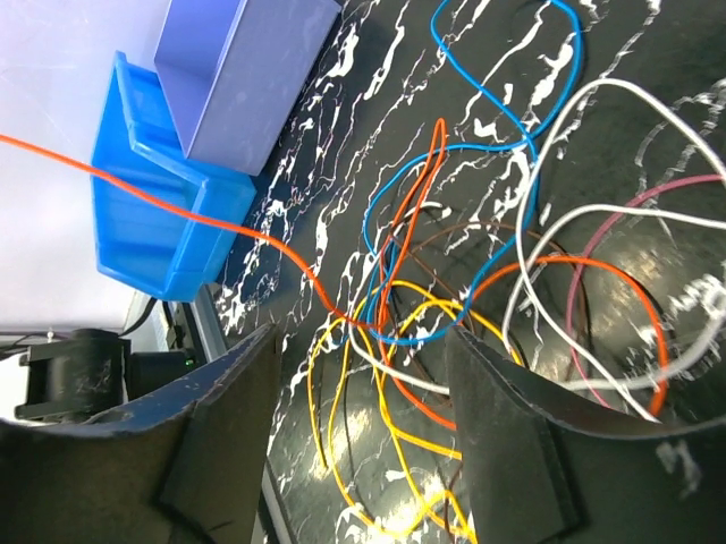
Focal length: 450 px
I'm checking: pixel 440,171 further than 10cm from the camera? yes
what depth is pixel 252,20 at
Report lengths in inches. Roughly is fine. The camera is 13in from pixel 252,20.
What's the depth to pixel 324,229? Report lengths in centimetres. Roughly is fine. Somewhere near 34cm.
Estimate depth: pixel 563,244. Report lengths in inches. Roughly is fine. Roughly 8in.
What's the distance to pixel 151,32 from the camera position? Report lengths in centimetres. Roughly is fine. 53cm.
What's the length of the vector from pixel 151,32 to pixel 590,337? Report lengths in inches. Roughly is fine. Around 23in.
